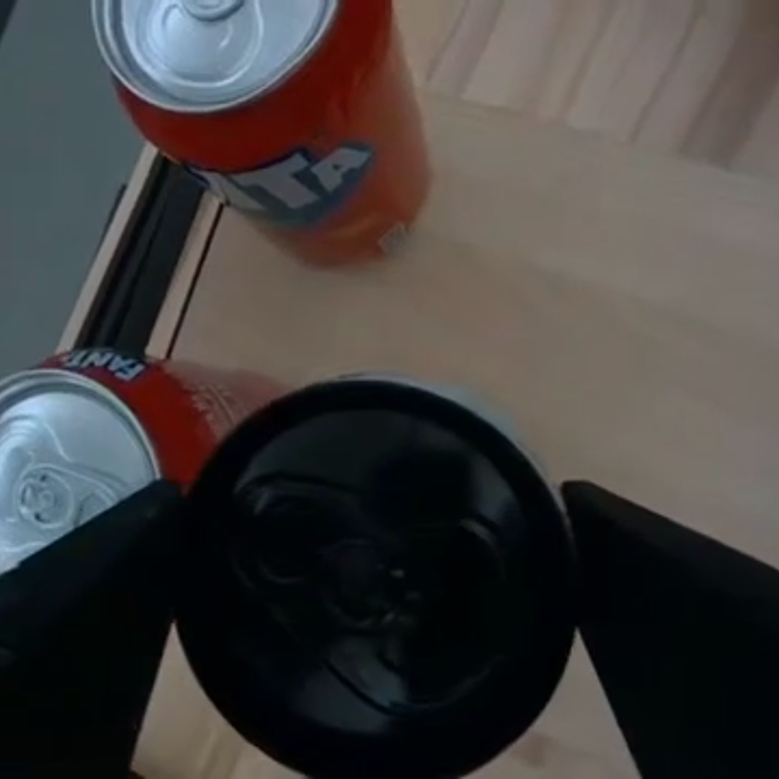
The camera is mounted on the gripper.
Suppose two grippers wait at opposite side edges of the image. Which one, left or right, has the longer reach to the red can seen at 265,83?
Right.
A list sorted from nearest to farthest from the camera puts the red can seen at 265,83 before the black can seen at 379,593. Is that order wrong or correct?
Wrong.
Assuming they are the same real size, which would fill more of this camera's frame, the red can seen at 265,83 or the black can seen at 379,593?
The black can.
